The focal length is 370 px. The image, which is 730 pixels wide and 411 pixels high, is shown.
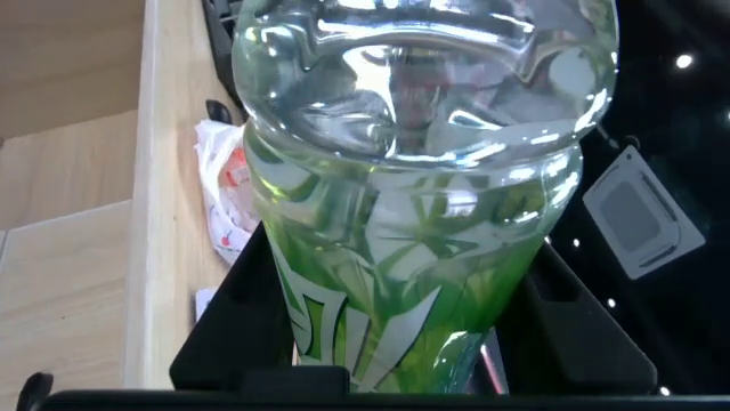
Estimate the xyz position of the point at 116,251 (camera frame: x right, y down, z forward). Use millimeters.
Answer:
(-251, 47, 382)

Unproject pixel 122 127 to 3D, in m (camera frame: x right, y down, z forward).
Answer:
(-0.773, -0.255, 1.204)

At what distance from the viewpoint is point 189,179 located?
1.879 feet

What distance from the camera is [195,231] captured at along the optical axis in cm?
53.8

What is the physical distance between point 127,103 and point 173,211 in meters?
0.873

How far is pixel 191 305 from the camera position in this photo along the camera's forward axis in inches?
17.93

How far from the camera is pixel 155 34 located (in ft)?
2.067

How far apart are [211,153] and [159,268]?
0.226 metres

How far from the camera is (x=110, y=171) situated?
1.118 m

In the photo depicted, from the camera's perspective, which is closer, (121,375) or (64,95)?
(121,375)

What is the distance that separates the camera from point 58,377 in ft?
1.057

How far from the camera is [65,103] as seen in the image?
109.4 centimetres

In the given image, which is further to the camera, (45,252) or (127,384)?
(45,252)

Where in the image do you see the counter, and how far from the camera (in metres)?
(171, 239), 0.463 metres

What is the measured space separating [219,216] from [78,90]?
877mm

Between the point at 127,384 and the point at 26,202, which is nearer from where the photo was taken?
the point at 127,384

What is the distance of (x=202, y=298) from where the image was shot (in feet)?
1.401

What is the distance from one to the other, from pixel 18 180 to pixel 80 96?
0.331 meters
